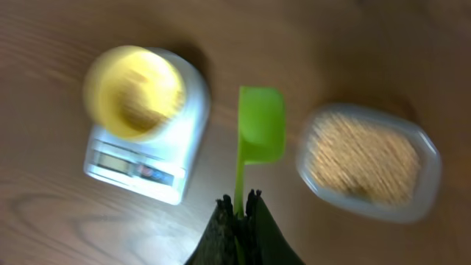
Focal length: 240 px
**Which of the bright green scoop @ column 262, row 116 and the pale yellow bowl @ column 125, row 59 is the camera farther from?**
pale yellow bowl

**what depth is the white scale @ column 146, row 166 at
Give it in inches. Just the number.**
14.5

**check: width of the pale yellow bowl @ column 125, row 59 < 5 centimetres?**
no

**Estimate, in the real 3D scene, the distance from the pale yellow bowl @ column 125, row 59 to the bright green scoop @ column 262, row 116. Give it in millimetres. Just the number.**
280

